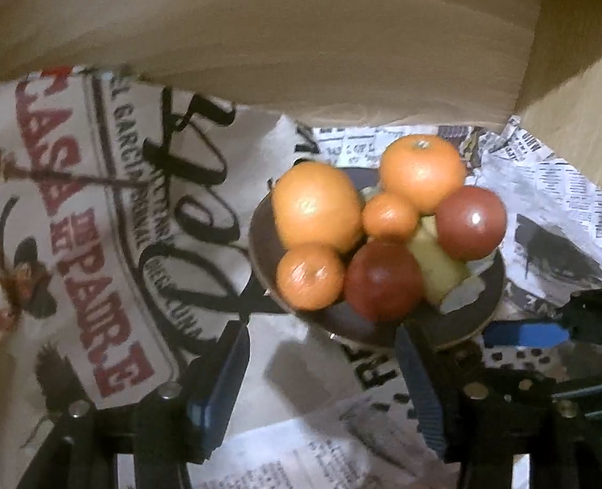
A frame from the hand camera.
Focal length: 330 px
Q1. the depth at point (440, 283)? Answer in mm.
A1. About 184 mm

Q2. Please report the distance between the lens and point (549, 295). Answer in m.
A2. About 0.217 m

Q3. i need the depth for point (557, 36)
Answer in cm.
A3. About 27.0 cm

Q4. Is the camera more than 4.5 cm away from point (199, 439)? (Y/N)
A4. Y

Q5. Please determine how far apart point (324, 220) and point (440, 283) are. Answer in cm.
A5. About 8.1 cm

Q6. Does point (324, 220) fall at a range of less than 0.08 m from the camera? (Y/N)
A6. N

